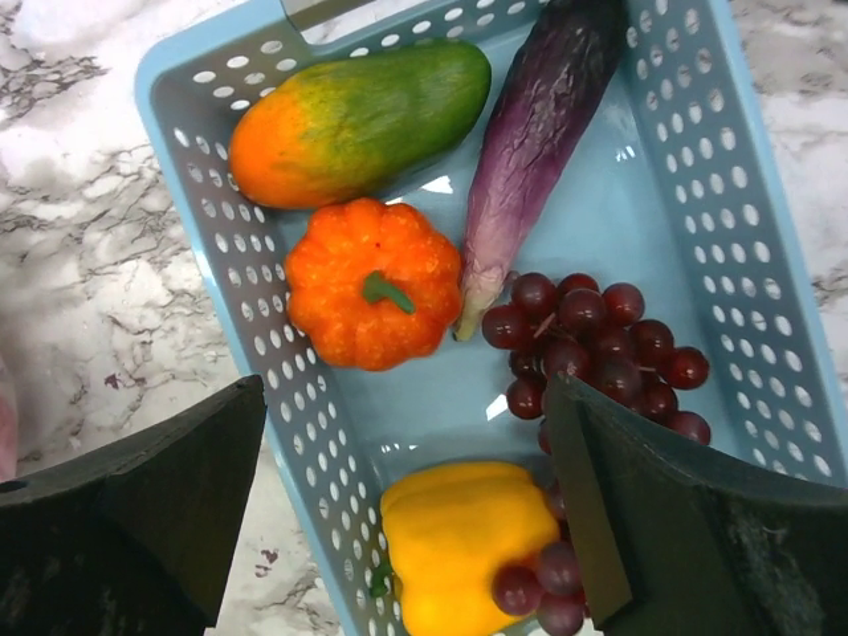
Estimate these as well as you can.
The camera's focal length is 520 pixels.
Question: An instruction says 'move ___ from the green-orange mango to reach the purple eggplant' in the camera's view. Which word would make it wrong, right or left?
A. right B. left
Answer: B

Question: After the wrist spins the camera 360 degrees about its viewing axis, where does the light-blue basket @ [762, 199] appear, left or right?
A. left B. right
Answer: B

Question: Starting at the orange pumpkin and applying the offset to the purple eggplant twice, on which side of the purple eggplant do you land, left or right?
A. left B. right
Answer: B

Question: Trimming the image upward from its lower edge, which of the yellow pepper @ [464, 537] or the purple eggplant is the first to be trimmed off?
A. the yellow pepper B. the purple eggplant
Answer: A

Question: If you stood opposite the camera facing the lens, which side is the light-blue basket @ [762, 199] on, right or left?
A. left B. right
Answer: A

